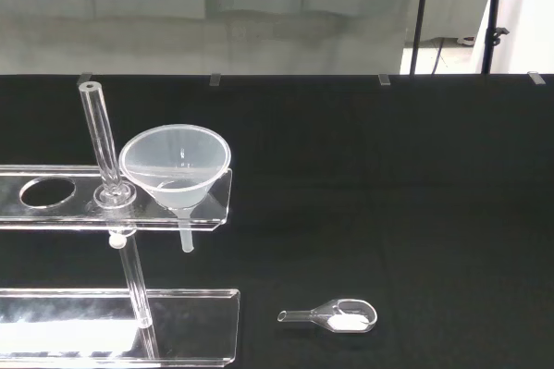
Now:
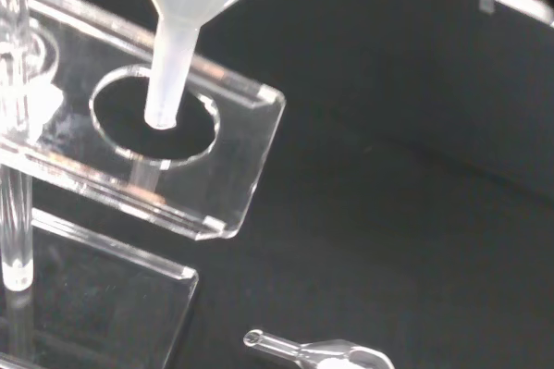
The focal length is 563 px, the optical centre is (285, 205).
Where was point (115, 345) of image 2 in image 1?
[205, 339]
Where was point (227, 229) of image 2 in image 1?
[222, 226]
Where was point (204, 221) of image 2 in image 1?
[212, 226]
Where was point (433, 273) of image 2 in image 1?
[388, 249]
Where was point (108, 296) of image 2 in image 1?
[194, 317]
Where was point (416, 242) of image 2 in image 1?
[373, 236]
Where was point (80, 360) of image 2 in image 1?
[189, 351]
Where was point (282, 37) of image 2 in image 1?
[253, 148]
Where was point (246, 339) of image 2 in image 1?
[279, 318]
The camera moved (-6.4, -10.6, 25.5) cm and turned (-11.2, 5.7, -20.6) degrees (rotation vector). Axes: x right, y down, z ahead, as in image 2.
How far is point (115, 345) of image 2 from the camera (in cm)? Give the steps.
Same point in image 1: (205, 339)
Lens distortion: small
Without the rotation = (205, 339) rotated by (11.2, -5.7, 20.6) degrees = (127, 184)
Disparity in y = 184 − 345 = -161 px
Pixels from centre = 184 − 205 = -21 px
Depth = (focal length × move down − pixels from centre × move ahead) ÷ disparity = (563 × (-10.6) − (-21) × 25.5) ÷ (-161) = (-5967.8 − (-535.5)) ÷ (-161) = -5432.3 ÷ (-161) = 33.7 cm
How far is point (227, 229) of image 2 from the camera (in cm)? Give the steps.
Same point in image 1: (222, 226)
Lens distortion: small
Without the rotation = (222, 226) rotated by (11.2, -5.7, 20.6) degrees = (181, 82)
Disparity in y = 82 − 229 = -147 px
Pixels from centre = 82 − 205 = -123 px
Depth = (focal length × move down − pixels from centre × move ahead) ÷ disparity = (563 × (-10.6) − (-123) × 25.5) ÷ (-147) = (-5967.8 − (-3136.5)) ÷ (-147) = -2831.3 ÷ (-147) = 19.3 cm
